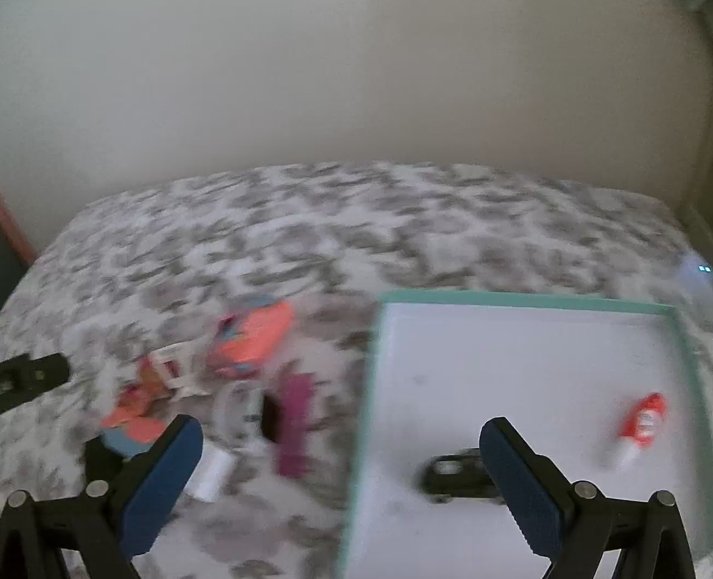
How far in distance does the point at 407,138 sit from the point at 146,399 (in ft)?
1.625

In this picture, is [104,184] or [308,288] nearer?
[308,288]

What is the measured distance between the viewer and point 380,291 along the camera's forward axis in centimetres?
31.4

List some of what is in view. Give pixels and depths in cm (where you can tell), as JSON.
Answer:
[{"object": "black toy car", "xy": [458, 475], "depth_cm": 16.6}, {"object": "white watch", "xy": [246, 415]}, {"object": "purple bar", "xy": [295, 426], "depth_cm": 22.8}, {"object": "white charger", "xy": [210, 472], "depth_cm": 19.2}, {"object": "teal-rimmed white tray", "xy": [523, 302], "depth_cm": 25.7}, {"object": "red glue bottle", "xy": [645, 423]}]

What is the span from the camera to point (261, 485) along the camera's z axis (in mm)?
206

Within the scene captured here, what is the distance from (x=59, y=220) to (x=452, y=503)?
4.366 ft

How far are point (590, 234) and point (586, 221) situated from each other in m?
0.026

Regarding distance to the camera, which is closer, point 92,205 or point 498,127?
point 498,127

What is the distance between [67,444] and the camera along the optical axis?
0.230m

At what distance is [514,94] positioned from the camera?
398 mm

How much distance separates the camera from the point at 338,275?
335 mm

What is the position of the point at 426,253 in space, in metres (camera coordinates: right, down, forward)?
(0.072, -0.038, 0.339)

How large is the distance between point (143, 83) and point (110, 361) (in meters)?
0.547

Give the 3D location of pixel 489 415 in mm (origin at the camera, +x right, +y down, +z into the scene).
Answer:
(99, 90, 220)

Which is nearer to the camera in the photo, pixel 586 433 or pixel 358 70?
pixel 586 433

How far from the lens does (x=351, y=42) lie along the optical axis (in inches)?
15.78

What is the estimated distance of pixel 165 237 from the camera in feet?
1.477

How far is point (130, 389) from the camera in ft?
0.798
